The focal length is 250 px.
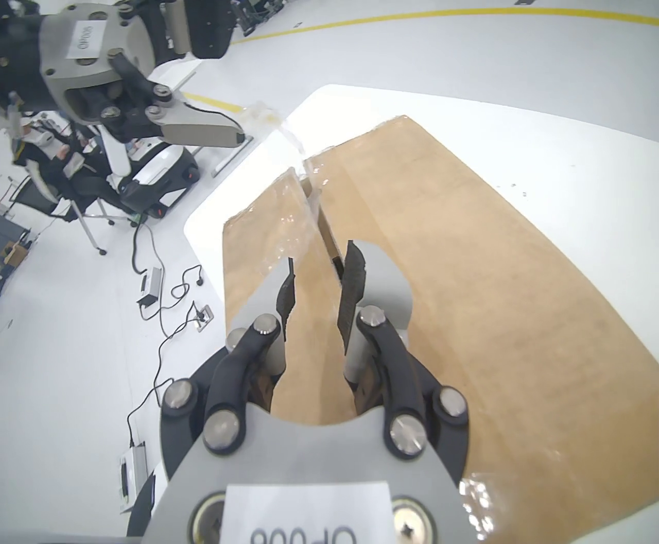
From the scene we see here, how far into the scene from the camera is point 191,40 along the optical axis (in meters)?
0.184

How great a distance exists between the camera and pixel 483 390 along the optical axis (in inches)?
4.60

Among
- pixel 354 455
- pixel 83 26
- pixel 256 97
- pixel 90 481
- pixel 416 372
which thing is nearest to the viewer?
pixel 354 455

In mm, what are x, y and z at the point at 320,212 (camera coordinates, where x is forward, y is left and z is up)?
(196, -1, 41)

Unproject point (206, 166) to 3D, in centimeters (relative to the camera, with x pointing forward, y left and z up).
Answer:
(221.9, 102.5, 89.6)

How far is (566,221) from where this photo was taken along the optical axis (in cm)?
27.5

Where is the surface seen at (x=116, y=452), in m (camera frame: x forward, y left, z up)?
(1.180, 1.031, -0.957)

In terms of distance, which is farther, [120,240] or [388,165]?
[120,240]

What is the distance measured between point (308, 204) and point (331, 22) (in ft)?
11.876

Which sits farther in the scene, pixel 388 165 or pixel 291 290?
pixel 388 165

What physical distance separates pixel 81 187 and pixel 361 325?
2686 millimetres

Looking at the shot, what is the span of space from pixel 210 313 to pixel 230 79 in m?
3.394

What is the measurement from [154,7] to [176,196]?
229.3 centimetres

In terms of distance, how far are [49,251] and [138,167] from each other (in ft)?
7.490

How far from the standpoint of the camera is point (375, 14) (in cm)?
221.1

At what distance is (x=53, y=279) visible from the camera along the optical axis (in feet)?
8.243

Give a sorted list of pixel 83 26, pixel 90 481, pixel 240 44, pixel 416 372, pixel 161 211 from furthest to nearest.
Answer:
pixel 240 44, pixel 161 211, pixel 90 481, pixel 83 26, pixel 416 372

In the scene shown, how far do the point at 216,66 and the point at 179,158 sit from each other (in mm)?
3175

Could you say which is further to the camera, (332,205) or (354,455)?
(332,205)

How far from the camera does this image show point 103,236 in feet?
8.060

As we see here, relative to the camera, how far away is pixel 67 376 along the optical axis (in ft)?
5.364

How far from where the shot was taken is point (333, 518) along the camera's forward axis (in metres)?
0.043

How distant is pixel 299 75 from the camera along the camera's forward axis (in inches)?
89.93
